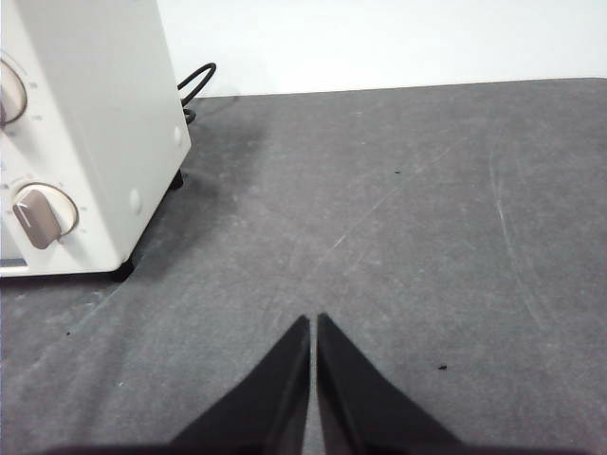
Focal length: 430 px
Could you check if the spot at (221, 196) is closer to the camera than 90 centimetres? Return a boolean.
true
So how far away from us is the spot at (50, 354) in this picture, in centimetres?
Close to 27.0 centimetres.
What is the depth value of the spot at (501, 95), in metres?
Around 0.616 metres.
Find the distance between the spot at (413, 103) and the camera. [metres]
I'd say 0.611 metres.
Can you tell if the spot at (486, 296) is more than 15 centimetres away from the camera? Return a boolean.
true
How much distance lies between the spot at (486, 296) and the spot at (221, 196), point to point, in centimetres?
approx 25.8 centimetres
